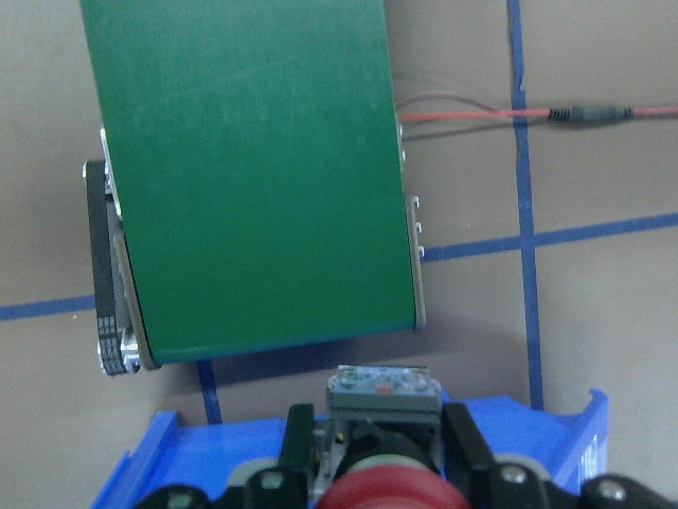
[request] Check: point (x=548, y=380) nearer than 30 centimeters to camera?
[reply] Nope.
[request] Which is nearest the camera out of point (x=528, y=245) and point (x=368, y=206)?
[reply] Point (x=368, y=206) is the nearer one.
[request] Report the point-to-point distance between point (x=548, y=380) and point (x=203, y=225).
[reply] My estimate is 27.4 centimeters.
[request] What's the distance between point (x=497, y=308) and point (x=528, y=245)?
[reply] They're about 5.0 centimeters apart.
